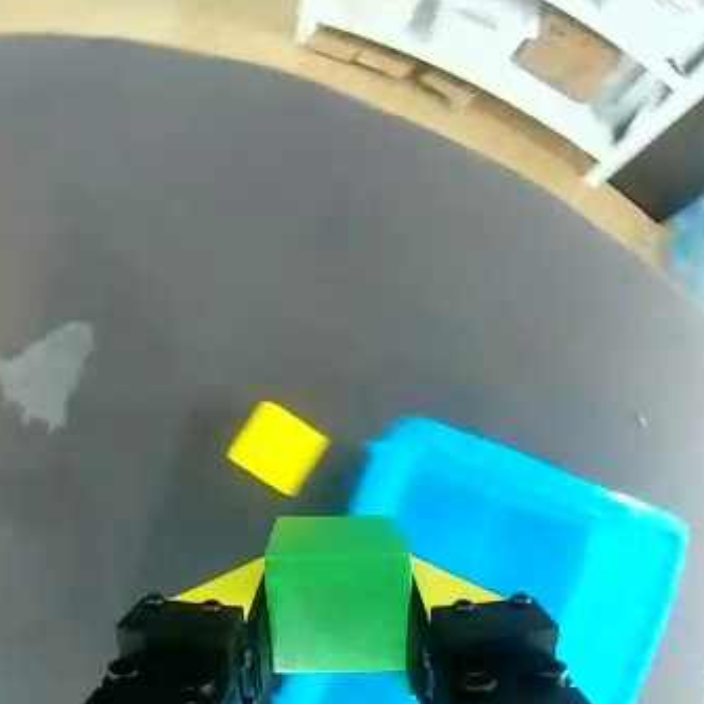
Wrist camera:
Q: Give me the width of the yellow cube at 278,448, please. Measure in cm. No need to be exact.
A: 3 cm
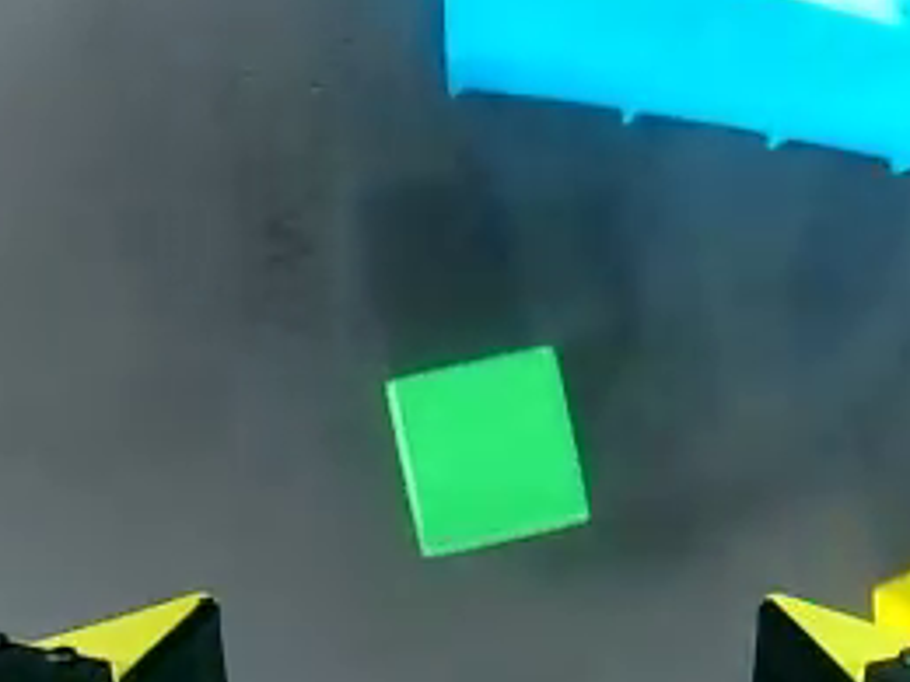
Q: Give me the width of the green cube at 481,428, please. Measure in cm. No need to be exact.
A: 3 cm
